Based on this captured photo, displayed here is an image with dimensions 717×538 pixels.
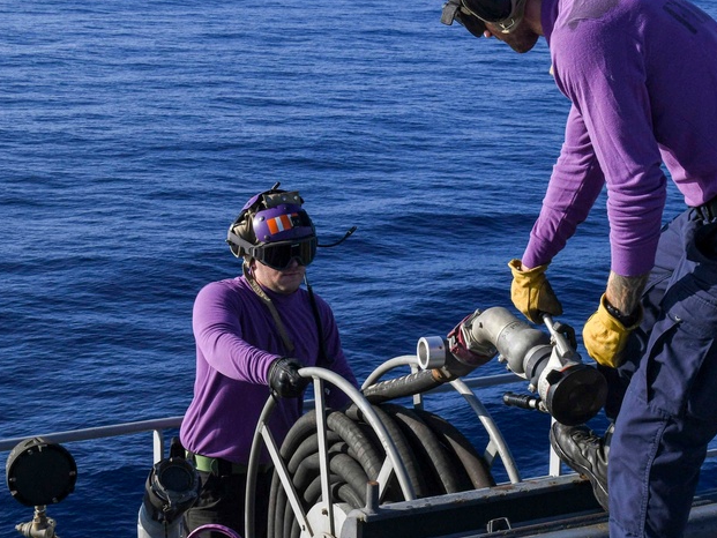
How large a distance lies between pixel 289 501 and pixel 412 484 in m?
0.90

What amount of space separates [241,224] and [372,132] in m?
33.8

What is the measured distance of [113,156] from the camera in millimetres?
36503

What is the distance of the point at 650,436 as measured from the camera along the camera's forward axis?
3362mm

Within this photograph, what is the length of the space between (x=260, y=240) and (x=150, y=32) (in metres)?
59.5

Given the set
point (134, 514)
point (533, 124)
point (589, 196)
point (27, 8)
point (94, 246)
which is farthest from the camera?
point (27, 8)

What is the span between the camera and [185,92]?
47.1 m

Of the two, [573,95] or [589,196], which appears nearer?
[573,95]

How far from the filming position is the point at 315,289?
23.5 metres

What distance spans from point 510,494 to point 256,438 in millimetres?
1501

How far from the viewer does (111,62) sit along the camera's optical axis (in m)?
54.2

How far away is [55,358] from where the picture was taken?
20.4m

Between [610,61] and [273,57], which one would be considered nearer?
[610,61]

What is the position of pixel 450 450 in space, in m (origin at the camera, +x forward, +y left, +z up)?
(4.28, -0.30, -0.60)

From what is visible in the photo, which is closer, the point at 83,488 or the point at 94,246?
the point at 83,488

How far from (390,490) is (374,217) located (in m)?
24.5

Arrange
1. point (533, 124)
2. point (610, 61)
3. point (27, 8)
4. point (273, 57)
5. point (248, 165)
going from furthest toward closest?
1. point (27, 8)
2. point (273, 57)
3. point (533, 124)
4. point (248, 165)
5. point (610, 61)

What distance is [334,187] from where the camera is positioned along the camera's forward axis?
103 ft

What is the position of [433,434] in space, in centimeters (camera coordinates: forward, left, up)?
(430, -25, -55)

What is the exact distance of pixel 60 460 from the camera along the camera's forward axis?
383cm

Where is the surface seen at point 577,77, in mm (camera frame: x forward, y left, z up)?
(3156, -533, 464)

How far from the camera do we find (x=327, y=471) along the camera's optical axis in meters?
4.16

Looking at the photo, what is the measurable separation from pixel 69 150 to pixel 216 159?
4.50 meters
